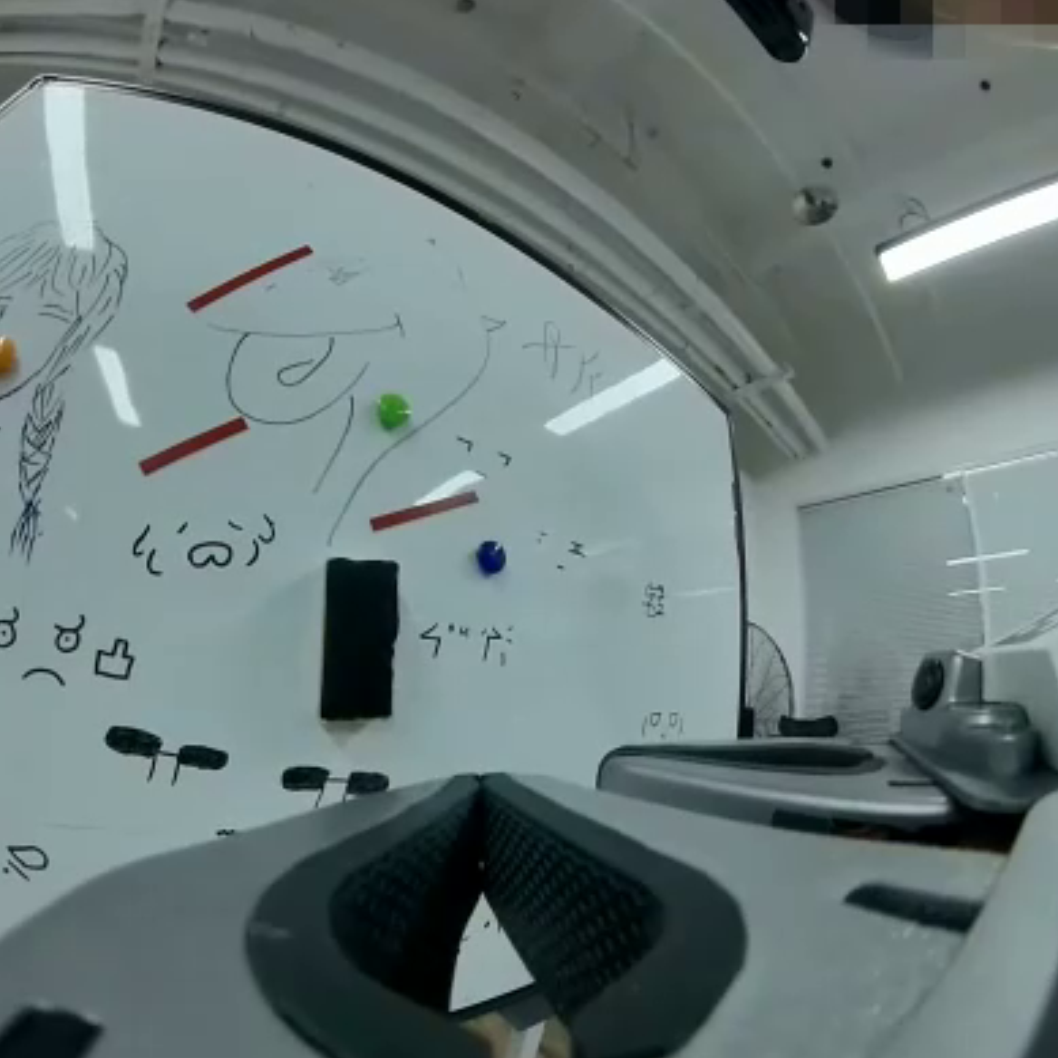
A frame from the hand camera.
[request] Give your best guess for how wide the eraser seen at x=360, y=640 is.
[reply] Measured across, the eraser seen at x=360, y=640 comes to 0.050 metres.
